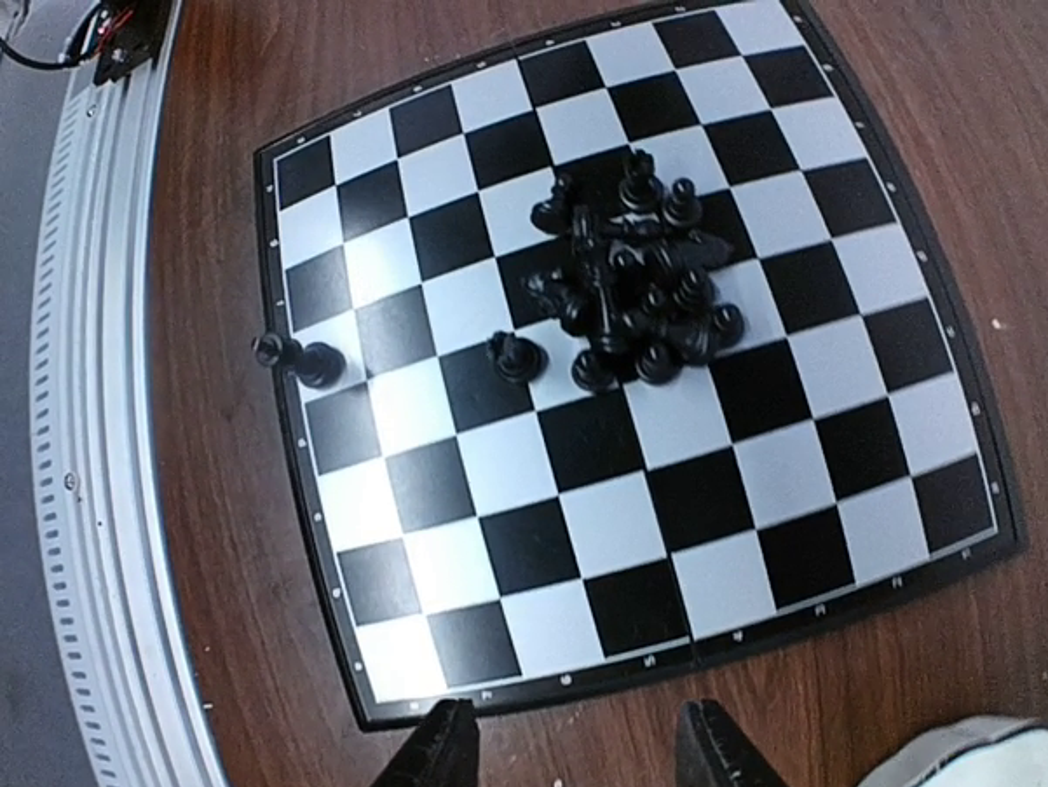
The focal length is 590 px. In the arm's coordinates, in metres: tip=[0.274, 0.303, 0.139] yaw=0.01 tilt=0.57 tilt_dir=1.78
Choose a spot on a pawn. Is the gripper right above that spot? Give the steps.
Pawn: pixel (517, 358)
Spot straight below the gripper: (615, 610)
Gap right in the image ≈ -0.033 m
Gap up in the image ≈ 0.090 m
Image right, in the arm's axes = (cos(yaw), sin(yaw)) = (cos(0.01), sin(0.01)) = (1.000, 0.010)
Image up, in the arm's axes = (-sin(yaw), cos(yaw)) = (-0.010, 1.000)
Move = gap right × image right + gap up × image up = -0.033 × (1.000, 0.010) + 0.090 × (-0.010, 1.000) = (-0.034, 0.090) m
New position = tip + move = (0.274, 0.303) + (-0.034, 0.090) = (0.240, 0.393) m
Length of the move = √((-0.034)² + 0.090²) = 0.096 m
Lined up (within 0.02 m)? 0.096 ≥ 0.02, so no
